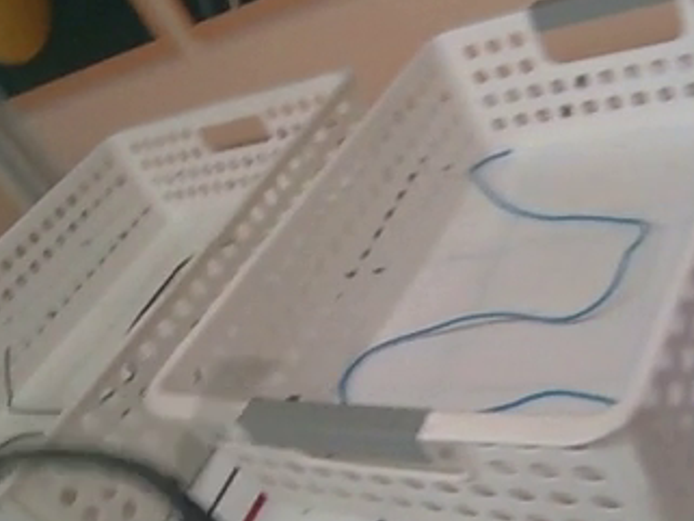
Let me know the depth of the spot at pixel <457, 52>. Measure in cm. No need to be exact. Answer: 51
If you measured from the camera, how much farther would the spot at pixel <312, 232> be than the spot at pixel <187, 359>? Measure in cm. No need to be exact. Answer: 6
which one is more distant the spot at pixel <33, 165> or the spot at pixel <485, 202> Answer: spot at pixel <33, 165>
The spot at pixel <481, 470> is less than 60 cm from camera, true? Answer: yes
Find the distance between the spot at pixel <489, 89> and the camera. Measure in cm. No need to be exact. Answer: 51
